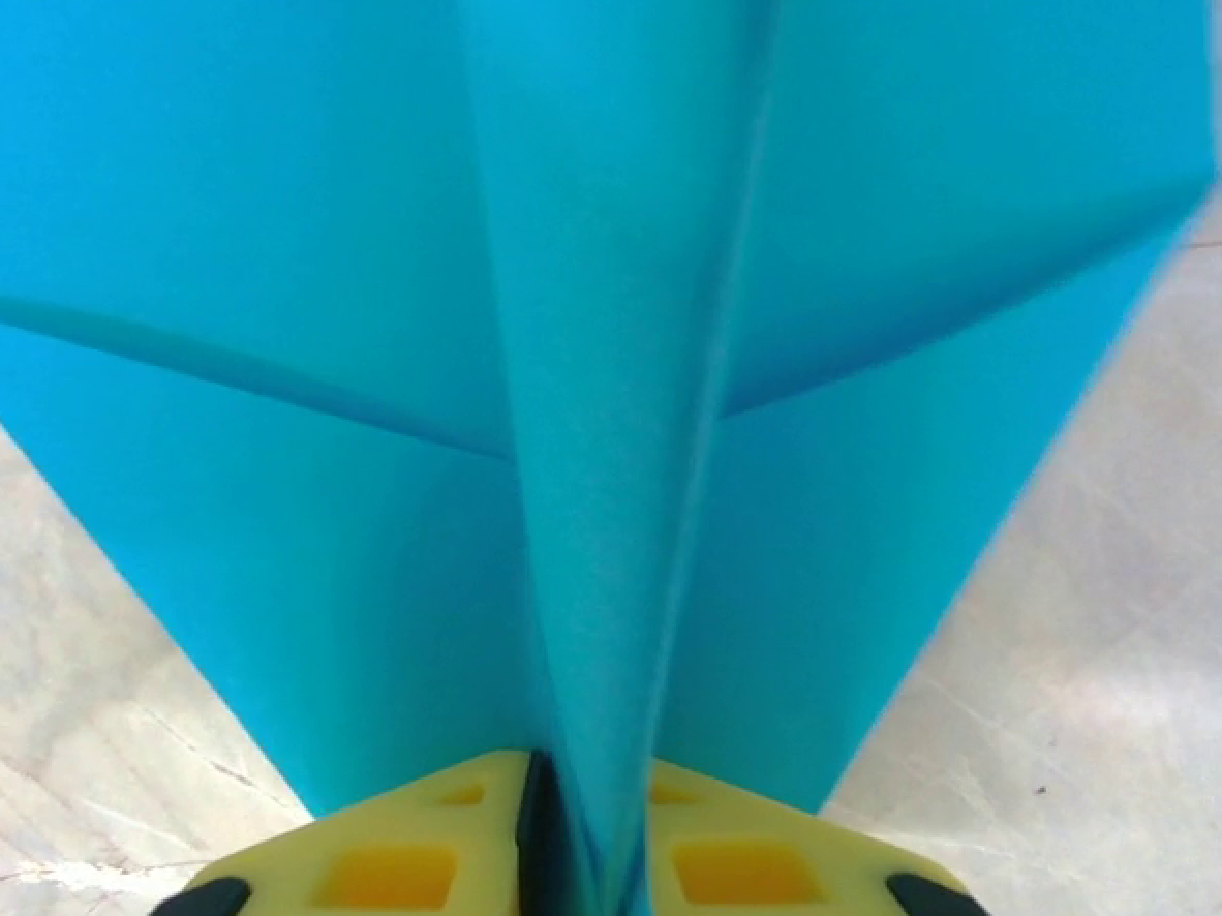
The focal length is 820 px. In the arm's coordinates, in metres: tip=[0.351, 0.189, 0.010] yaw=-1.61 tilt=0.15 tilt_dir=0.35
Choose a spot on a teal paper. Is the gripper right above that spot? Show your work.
Teal paper: pixel (567, 369)
Going straight down, the gripper lands at: (563, 791)
Offset right in the picture ≈ 0.001 m
Offset up in the picture ≈ 0.049 m
Picture right, in the arm's axes = (cos(yaw), sin(yaw)) = (cos(-1.61), sin(-1.61)) = (-0.039, -0.999)
Picture up, in the arm's axes = (-sin(yaw), cos(yaw)) = (0.999, -0.039)
Move = offset right × picture right + offset up × picture up = 0.001 × (-0.039, -0.999) + 0.049 × (0.999, -0.039) = (0.049, -0.003) m
Target = tip + move = (0.351, 0.189) + (0.049, -0.003) = (0.400, 0.186) m
Distance to move = √(0.049² + (-0.003)²) = 0.049 m
Lined up (within 0.02 m)? 0.049 ≥ 0.02, so no
